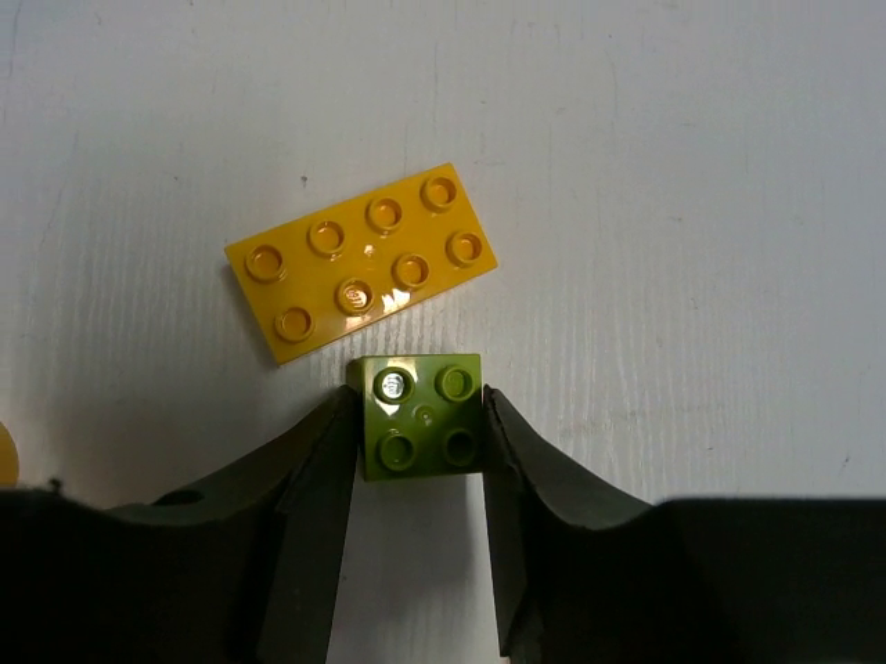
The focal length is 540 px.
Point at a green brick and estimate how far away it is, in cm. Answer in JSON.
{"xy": [422, 400], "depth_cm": 13.8}
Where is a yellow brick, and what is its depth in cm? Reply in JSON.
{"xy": [334, 270], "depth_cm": 13.3}
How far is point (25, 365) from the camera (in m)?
0.130
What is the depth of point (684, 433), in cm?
18.1
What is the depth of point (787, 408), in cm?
19.4
